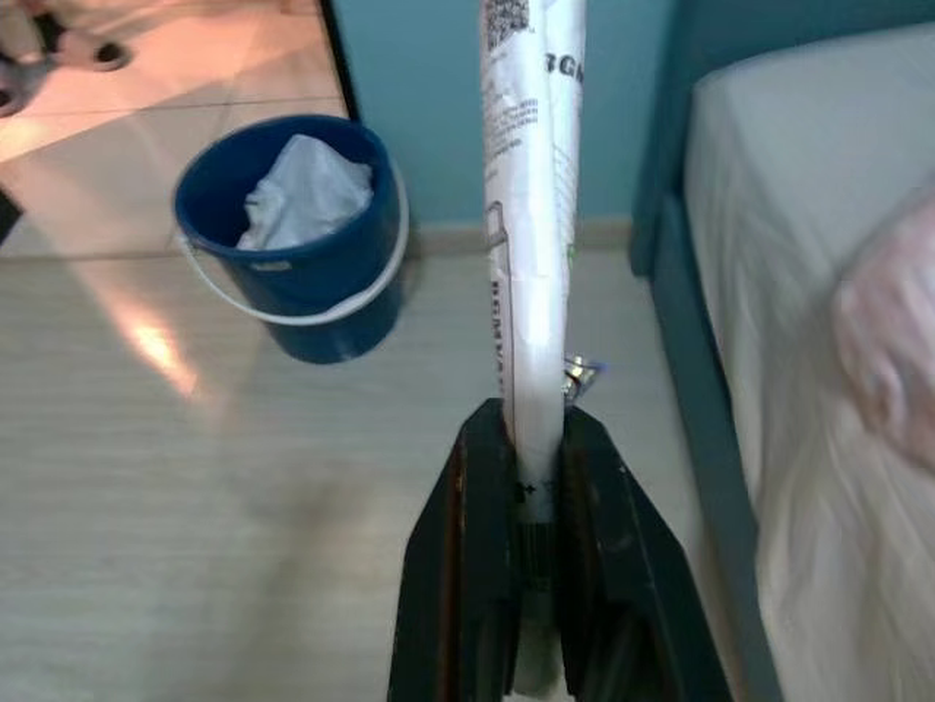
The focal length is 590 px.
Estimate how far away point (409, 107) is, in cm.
82.8
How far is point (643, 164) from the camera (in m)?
0.869
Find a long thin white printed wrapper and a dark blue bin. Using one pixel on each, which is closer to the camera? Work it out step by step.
Long thin white printed wrapper: pixel (528, 252), depth ≈ 8.2 cm
Dark blue bin: pixel (332, 307), depth ≈ 81.2 cm
Depths: 8.2 < 81.2
Closer: long thin white printed wrapper
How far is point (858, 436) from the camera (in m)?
0.376
